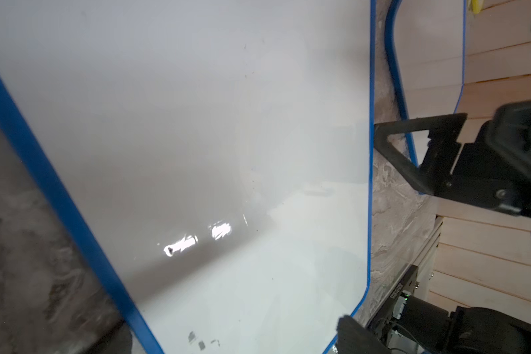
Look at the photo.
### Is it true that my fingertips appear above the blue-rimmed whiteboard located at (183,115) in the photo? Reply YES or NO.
NO.

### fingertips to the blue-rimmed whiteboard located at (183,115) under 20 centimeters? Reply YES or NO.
YES.

